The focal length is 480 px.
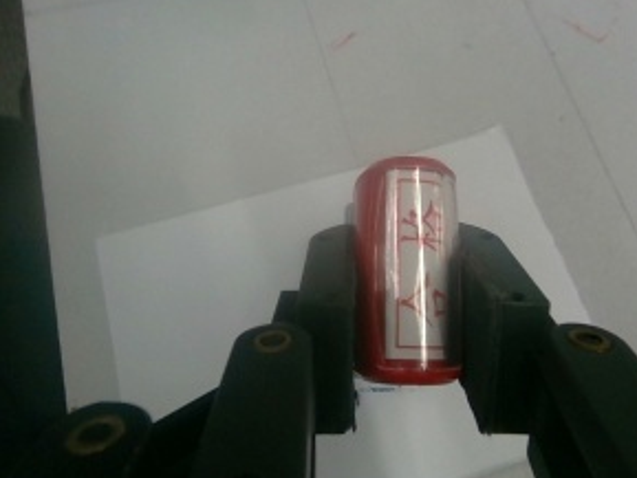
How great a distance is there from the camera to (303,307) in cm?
7.7

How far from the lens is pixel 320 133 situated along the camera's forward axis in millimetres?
177

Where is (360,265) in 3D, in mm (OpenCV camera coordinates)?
(9, 5, 96)

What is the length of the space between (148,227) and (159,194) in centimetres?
1.2

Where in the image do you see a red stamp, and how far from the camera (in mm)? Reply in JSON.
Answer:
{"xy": [406, 269], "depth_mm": 90}

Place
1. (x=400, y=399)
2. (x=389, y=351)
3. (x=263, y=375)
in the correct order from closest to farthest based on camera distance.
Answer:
(x=263, y=375) < (x=389, y=351) < (x=400, y=399)

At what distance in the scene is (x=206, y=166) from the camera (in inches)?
6.79

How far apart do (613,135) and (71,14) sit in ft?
0.71

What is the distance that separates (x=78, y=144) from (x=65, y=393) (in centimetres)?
8.4

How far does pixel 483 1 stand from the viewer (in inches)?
7.71

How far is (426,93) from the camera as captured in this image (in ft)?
0.60

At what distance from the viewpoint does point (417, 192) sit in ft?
0.31

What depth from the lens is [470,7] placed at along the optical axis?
19.5 cm

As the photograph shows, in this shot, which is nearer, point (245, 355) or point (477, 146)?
point (245, 355)

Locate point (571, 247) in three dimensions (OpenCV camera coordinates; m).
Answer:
(0.090, 0.003, 0.163)

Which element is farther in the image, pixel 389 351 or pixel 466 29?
pixel 466 29

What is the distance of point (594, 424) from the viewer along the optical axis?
0.05 metres

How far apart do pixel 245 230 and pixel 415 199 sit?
0.272 feet
